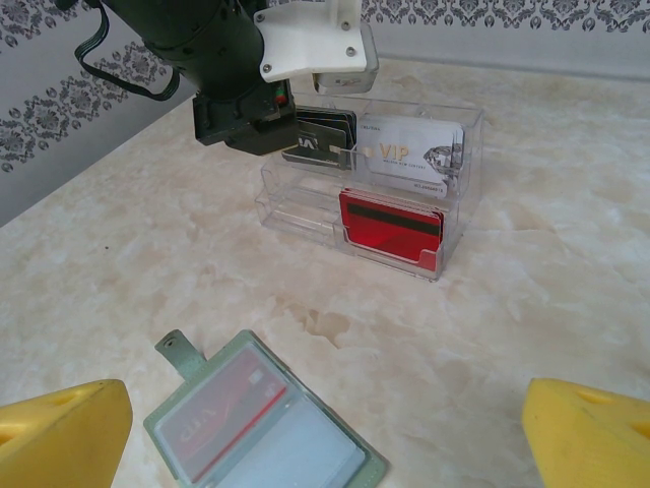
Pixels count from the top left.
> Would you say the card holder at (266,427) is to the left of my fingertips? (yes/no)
yes
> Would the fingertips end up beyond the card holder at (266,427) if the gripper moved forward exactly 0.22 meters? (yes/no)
yes
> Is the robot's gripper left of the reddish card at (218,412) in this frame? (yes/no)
no
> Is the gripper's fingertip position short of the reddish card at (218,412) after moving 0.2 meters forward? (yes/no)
no
